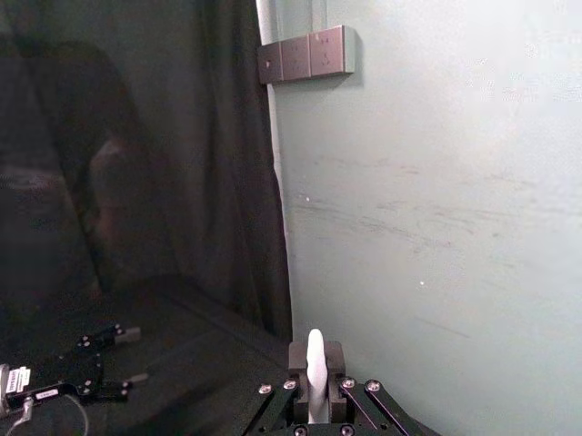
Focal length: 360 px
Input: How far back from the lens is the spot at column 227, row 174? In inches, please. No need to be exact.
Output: 38 inches
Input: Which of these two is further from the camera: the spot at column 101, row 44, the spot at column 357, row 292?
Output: The spot at column 357, row 292
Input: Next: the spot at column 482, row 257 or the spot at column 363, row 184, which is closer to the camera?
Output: The spot at column 482, row 257
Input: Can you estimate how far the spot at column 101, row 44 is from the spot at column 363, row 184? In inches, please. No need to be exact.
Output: 25 inches
